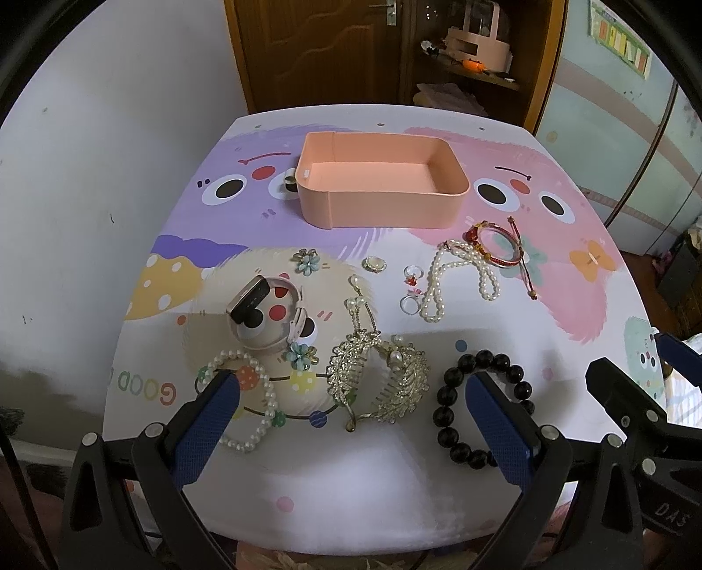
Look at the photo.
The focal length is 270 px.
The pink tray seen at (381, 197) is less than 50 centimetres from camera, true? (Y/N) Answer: Y
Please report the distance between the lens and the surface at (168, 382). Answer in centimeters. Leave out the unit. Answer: 19.1
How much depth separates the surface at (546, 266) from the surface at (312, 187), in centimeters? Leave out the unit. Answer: 6.0
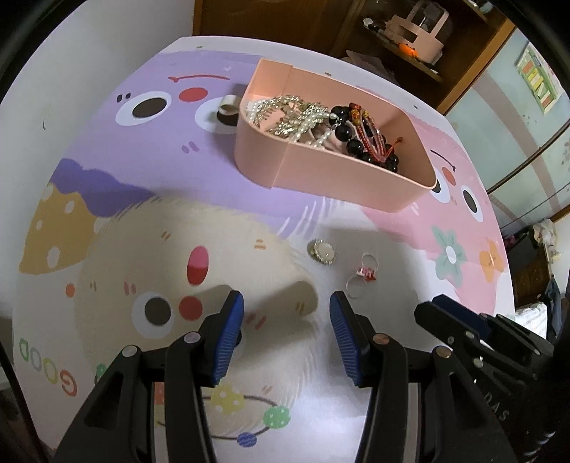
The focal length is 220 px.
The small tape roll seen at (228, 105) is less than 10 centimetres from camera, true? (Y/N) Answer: N
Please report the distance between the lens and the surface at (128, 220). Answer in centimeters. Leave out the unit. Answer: 12.8
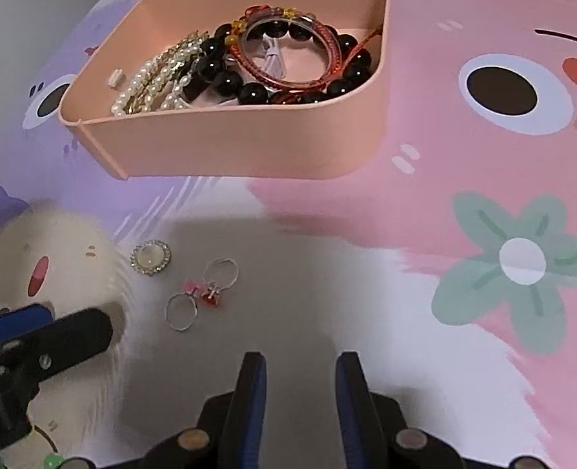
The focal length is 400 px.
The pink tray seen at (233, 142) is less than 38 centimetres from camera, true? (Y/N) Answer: Y
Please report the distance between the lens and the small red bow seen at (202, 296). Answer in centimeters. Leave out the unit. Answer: 16.7
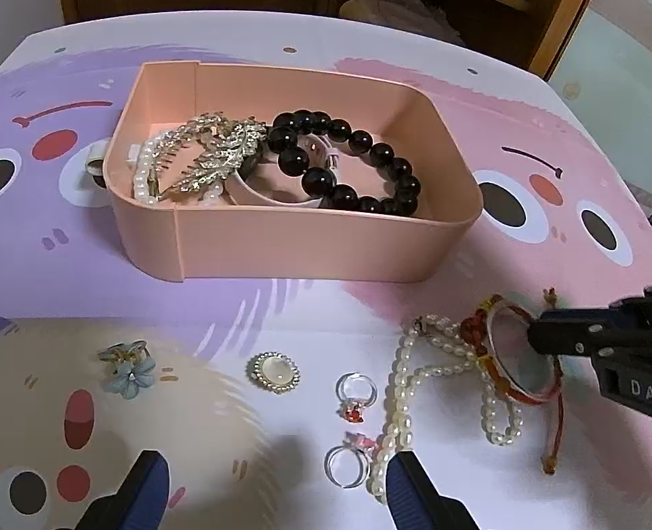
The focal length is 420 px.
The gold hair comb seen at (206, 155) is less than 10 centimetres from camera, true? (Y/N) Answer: N
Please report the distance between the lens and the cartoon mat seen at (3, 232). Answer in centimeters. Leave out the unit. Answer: 18.6
